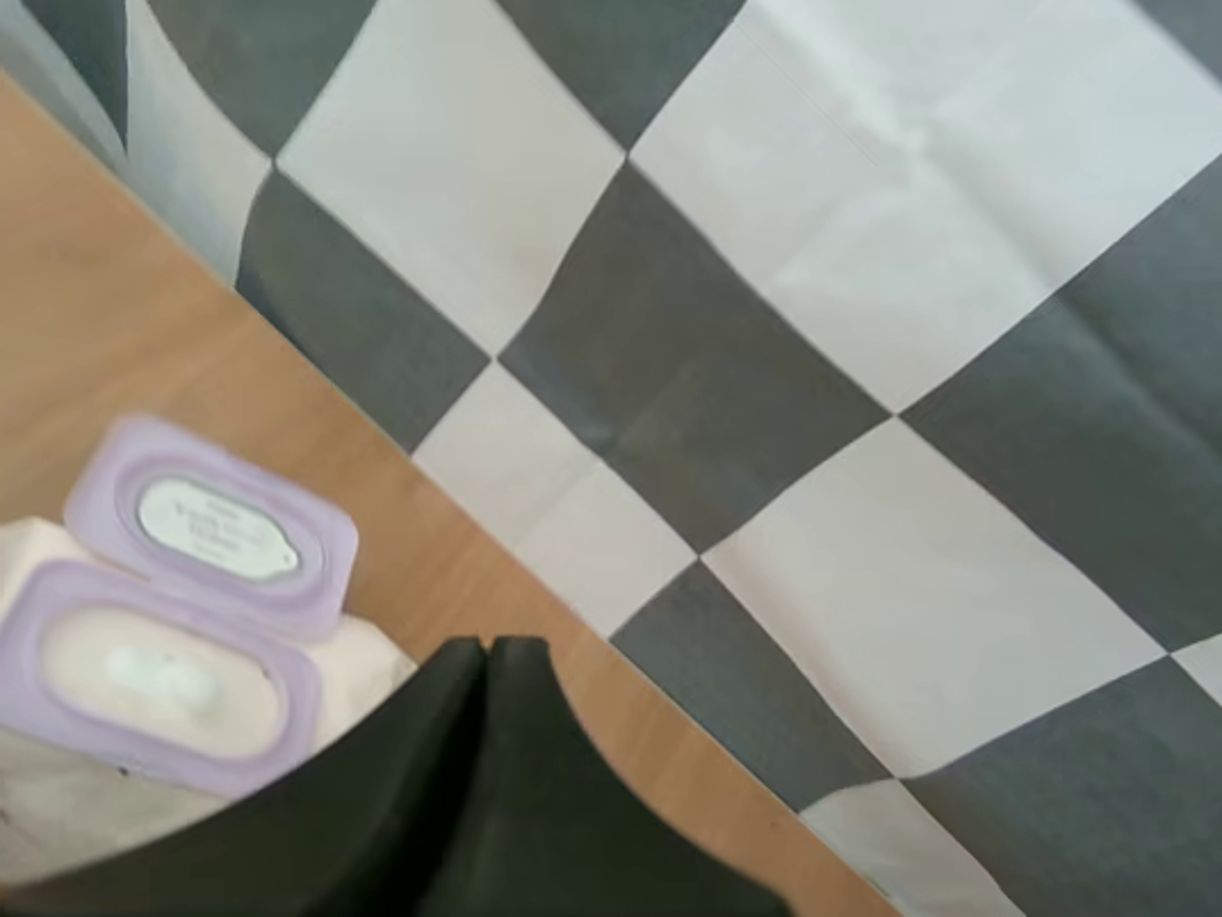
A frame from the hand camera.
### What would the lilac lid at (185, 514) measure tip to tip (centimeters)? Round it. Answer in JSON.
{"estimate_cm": 11}

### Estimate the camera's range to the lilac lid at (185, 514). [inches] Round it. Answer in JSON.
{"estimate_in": 14}

